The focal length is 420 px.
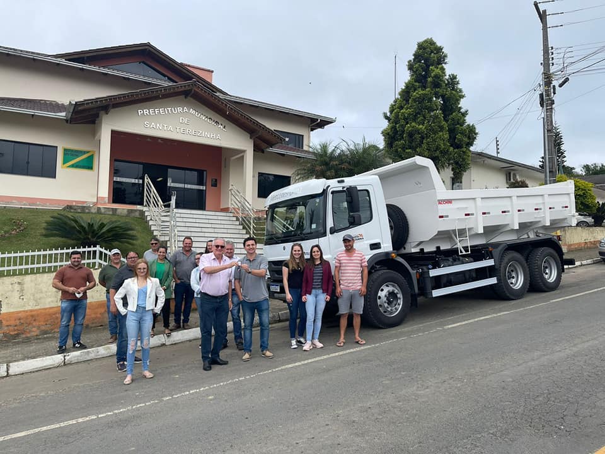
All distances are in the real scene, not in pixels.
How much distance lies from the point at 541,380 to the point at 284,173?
17.6 m

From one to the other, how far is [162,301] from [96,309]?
383 centimetres

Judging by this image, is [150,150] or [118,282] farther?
[150,150]

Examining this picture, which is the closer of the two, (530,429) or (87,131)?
(530,429)

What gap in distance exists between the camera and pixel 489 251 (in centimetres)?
925

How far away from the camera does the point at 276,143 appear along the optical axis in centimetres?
1850

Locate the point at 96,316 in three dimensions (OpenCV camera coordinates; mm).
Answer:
(-4277, 1848, 8773)

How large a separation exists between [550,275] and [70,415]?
10.3m

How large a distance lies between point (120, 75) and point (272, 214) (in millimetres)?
14037

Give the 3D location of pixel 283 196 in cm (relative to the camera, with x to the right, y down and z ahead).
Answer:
(-35, -57, 795)

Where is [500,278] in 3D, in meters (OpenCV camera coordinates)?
(4.29, 1.11, 9.17)

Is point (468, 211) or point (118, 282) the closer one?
point (118, 282)

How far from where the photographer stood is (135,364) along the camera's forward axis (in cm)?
637

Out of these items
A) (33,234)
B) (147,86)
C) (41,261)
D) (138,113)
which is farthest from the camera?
(147,86)

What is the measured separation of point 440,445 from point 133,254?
16.7ft

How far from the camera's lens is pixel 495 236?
967cm

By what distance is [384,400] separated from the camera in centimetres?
425

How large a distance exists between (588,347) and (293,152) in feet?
53.3

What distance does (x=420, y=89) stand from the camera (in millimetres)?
18156

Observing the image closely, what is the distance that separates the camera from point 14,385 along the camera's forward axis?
581cm

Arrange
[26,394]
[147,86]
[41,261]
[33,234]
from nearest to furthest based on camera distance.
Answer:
[26,394] → [41,261] → [33,234] → [147,86]

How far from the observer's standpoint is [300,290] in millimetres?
6543

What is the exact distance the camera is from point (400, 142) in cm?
1828
